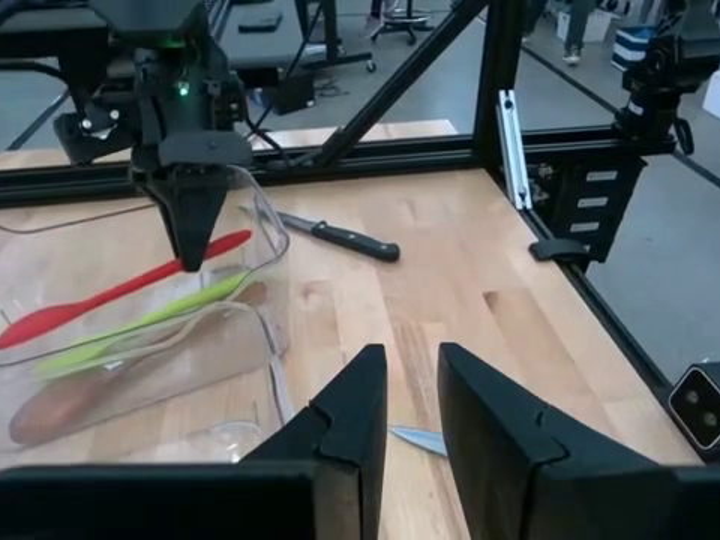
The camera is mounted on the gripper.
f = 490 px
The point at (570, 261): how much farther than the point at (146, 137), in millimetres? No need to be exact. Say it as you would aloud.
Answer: one hundred ninety millimetres
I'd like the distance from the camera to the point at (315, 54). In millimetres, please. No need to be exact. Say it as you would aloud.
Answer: three thousand seven hundred thirty-three millimetres
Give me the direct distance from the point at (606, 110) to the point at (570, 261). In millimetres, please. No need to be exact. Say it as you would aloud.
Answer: three thousand one hundred eighty millimetres
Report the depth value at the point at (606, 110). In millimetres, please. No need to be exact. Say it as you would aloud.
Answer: three thousand one hundred sixty-six millimetres
